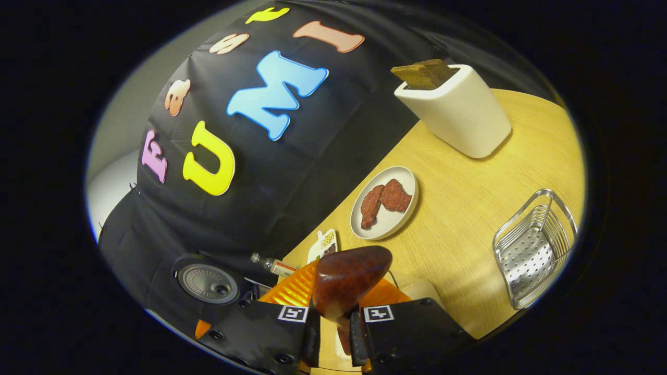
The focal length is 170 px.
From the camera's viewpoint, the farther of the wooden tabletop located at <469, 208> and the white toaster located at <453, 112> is the wooden tabletop.
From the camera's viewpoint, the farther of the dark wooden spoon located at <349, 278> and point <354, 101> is point <354, 101>.
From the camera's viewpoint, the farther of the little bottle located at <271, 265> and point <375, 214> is the little bottle located at <271, 265>.
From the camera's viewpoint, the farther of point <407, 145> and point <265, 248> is point <265, 248>.
